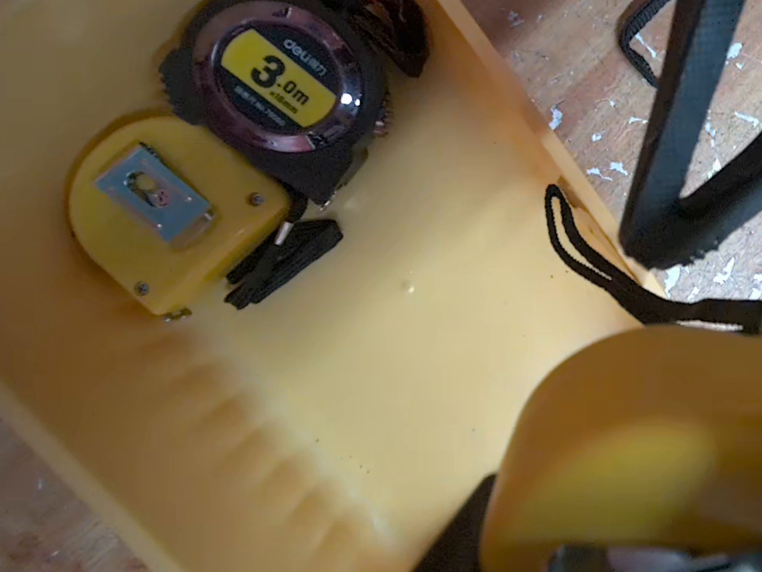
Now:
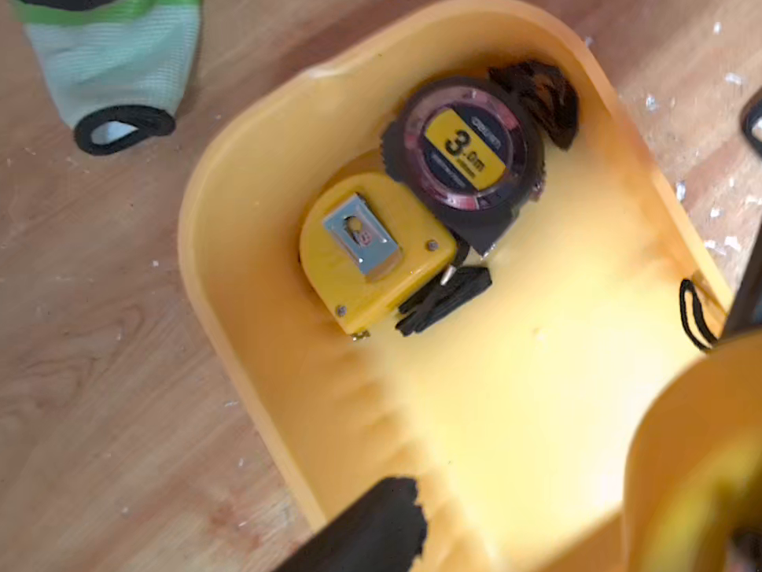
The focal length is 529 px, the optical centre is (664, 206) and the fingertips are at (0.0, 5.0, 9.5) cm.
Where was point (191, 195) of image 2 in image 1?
out of view
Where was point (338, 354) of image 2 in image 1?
[149, 340]
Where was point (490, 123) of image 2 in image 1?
[308, 45]
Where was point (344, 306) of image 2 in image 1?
[147, 283]
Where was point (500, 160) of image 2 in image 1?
[328, 90]
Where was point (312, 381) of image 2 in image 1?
[116, 376]
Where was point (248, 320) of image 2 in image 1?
out of view
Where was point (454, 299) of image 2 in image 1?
[297, 260]
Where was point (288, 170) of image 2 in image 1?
[26, 118]
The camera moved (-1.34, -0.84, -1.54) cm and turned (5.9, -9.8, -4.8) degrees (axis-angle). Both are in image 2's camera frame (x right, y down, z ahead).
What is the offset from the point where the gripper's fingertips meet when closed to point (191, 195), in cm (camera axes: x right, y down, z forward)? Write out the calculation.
Same point in image 1: out of view, so can't triangulate
Depth ~ 18.7 cm
Right of the camera = (x - centre x) * depth / focal length = (191 - 664) * 18.7 / 529 = -16.7 cm
Down from the camera = (y - centre y) * depth / focal length = (195 - 206) * 18.7 / 529 = -0.4 cm
Offset = (right, down, depth) - fingertips = (-16.7, -0.4, 18.7) - (0.0, 5.0, 9.5) = (-16.7, -5.4, 9.2) cm
Between the fingers? no
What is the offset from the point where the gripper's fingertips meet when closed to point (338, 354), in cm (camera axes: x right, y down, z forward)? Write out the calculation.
Same point in image 1: (149, 340)
Lens distortion: small
Corrected for the turn = (149, 340) rotated by (-5.9, 9.8, 4.8) degrees = (281, 341)
Disparity in x = 281 - 338 = -57 px
Pixels from centre = 281 - 664 = -383 px
Depth = (focal length * move right - pixels from centre * move ahead) / disparity = (529 * (-1.34) - (-383) * (-1.54)) / (-57) = (-708.86 - 589.82) / (-57) = -1298.68 / (-57) = 22.8 cm
Right of the camera ~ -14.1 cm
Down from the camera ~ 6.0 cm
Offset = (right, down, depth) - fingertips = (-14.1, 6.0, 22.8) - (0.0, 5.0, 9.5) = (-14.1, 1.0, 13.3) cm
Between the fingers? no
